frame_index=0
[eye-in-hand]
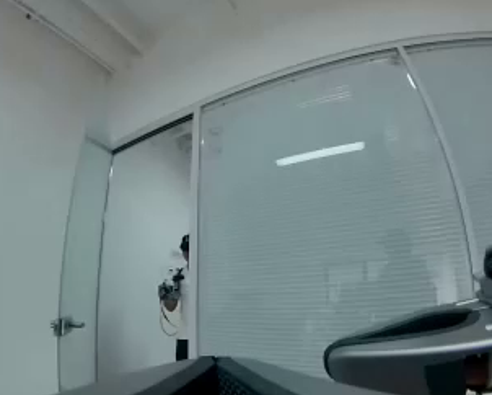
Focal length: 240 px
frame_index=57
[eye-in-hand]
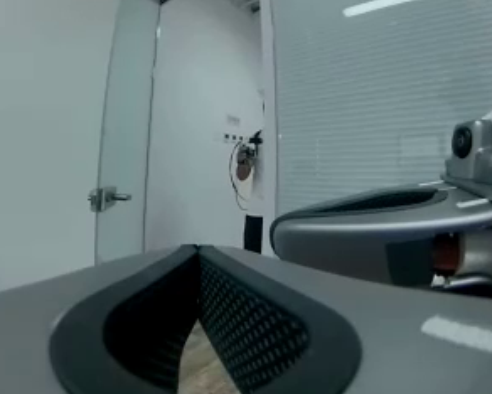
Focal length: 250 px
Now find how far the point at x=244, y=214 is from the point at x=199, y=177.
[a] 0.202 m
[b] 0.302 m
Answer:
b
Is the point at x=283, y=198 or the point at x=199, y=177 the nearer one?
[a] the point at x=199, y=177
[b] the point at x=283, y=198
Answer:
b
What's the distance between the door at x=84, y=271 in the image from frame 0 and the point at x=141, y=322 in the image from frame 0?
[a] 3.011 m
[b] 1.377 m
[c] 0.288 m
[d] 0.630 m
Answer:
d
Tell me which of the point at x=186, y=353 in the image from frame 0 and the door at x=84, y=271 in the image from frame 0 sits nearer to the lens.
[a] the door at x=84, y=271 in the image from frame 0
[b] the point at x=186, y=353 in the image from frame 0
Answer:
b
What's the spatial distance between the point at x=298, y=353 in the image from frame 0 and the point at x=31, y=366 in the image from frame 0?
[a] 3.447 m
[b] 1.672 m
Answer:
b
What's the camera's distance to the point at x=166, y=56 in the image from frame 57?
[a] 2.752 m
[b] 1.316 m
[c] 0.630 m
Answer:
b
